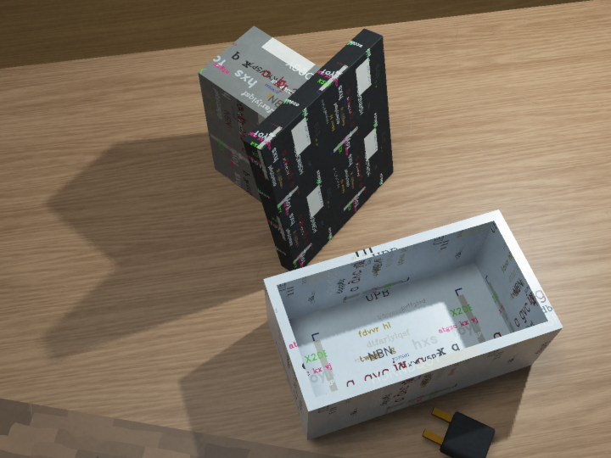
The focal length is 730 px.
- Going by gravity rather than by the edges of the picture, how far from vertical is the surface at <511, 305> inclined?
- 0 degrees
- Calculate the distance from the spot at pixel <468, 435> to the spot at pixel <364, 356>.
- 11.5 cm
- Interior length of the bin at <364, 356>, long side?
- 20.7 cm
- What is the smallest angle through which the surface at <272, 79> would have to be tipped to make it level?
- 0 degrees
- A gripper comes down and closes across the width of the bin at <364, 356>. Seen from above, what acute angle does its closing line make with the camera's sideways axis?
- 71 degrees
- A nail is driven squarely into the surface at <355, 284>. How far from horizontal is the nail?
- 0 degrees
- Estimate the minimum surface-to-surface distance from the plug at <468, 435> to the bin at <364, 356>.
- 1.1 cm
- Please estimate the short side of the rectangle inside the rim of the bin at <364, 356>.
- 10.3 cm
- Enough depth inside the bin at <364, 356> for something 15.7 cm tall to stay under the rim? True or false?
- false
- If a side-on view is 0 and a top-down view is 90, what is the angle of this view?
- 60 degrees
